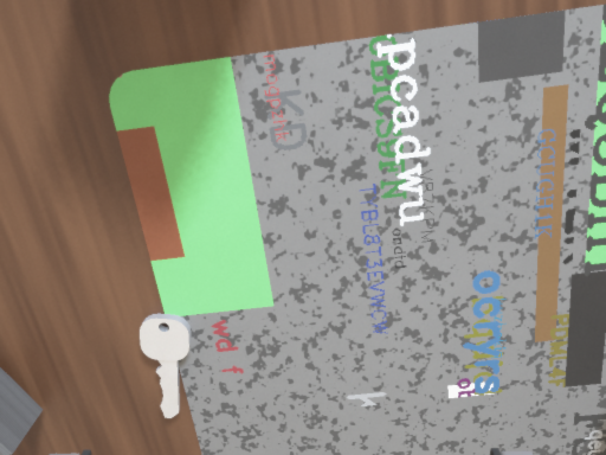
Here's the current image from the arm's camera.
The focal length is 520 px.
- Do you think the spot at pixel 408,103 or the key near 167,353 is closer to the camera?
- The closer one is the spot at pixel 408,103.
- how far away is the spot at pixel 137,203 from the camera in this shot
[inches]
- Depth: 7.2 inches.
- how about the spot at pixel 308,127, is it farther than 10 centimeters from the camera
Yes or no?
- yes
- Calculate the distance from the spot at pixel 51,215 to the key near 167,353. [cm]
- They're about 6.6 centimeters apart.
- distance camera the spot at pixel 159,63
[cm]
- Maybe 16.6 centimeters.
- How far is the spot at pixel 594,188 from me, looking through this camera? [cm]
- I'd estimate 17.8 centimeters.
